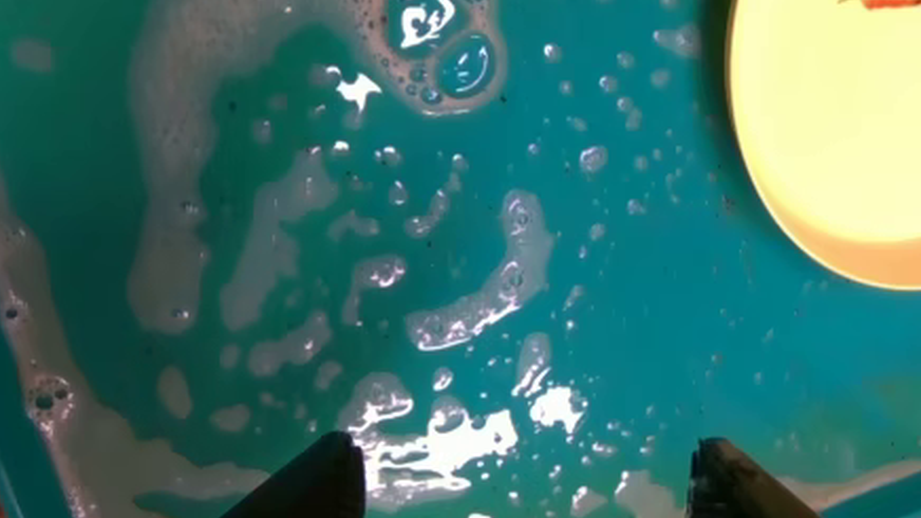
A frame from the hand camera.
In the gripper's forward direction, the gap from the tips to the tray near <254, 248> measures 11.8 centimeters.
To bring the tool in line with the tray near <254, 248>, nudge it left.
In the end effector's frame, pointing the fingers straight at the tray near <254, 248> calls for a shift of 8.4 centimeters left and 2.8 centimeters down.
